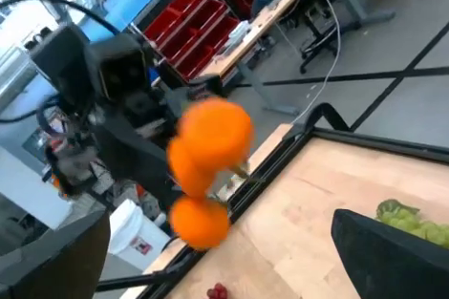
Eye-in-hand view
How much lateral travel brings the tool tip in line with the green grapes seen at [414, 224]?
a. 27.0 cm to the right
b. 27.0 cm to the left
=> a
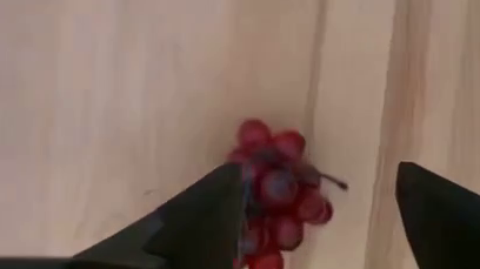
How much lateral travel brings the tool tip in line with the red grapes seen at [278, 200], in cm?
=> 1.3 cm to the left.
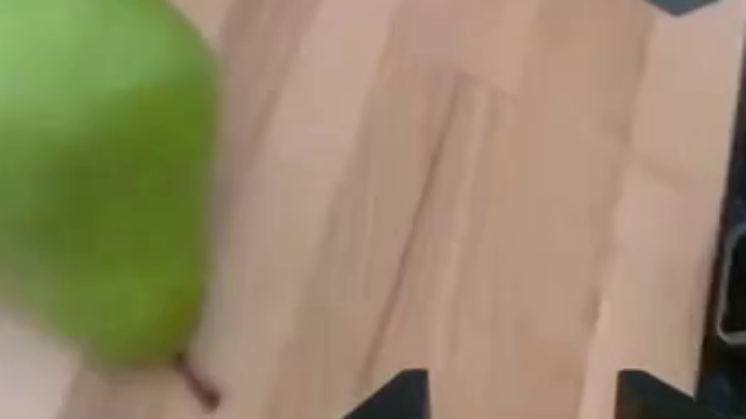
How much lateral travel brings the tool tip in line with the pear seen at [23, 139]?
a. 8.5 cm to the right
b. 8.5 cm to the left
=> b
